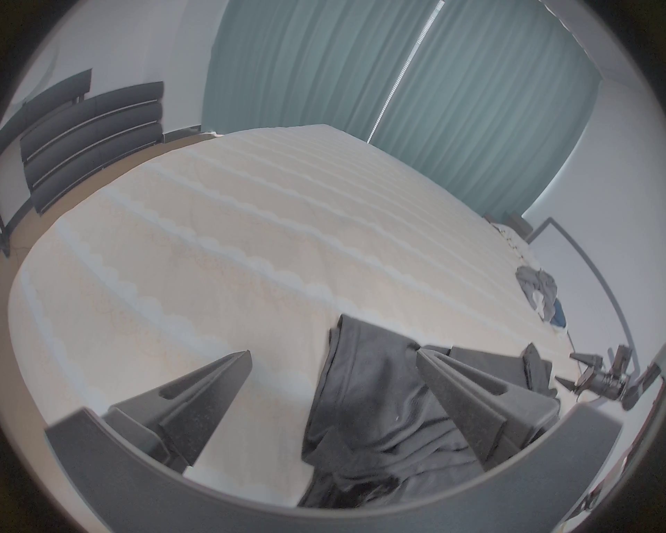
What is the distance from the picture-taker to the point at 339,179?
371 mm

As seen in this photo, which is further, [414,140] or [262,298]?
[414,140]

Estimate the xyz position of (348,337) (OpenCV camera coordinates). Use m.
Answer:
(0.014, 0.057, 0.139)

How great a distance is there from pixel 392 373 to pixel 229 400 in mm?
119

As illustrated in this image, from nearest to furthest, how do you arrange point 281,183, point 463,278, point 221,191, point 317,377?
point 317,377, point 221,191, point 281,183, point 463,278

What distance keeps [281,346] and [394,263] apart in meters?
0.183

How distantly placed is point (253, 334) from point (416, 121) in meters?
1.604

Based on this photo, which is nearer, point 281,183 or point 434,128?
point 281,183

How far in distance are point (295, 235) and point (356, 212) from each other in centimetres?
13.6

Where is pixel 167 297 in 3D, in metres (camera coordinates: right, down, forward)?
(-0.124, 0.023, 0.105)

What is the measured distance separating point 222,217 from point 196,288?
0.309ft

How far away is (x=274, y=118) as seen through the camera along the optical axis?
1.262 m

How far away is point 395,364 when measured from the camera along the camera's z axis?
136 mm

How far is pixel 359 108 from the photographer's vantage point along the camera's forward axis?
105.4 cm

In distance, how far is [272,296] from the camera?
0.471 feet

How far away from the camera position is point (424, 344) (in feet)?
0.563

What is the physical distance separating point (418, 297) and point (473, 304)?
0.490 ft

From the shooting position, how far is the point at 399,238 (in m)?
0.293

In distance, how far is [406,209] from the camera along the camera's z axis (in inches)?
16.03

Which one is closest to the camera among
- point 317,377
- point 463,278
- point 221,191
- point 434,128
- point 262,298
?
point 317,377

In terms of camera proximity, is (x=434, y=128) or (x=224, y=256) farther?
(x=434, y=128)

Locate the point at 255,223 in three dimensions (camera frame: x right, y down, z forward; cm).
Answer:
(-8.6, -4.9, 19.2)

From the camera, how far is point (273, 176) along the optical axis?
281 mm
